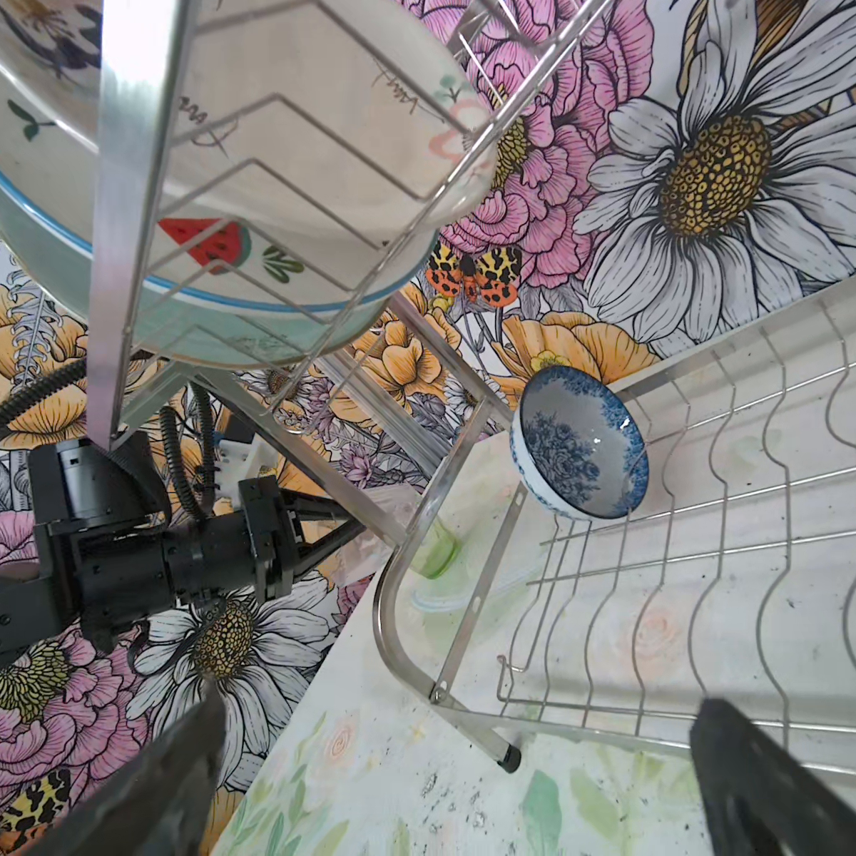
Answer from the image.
Q: how much do we shift the wrist sideways to center the fingers on the blue-and-white bowl located at (579,456)
Answer in m.
A: Right 0.105 m.
Q: For the white plate located at (18,28), what's the left/right correction for the gripper? Answer in m.
A: Left 0.139 m.
Q: How far forward along the tool axis does the blue-and-white bowl located at (579,456) sit relative to the gripper's fingertips? Answer in m.
A: 0.294 m.
Q: Need the vertical delta between the gripper's pointing axis and the white plate located at (18,28) in gripper coordinates. Answer in m.
A: Up 0.133 m.
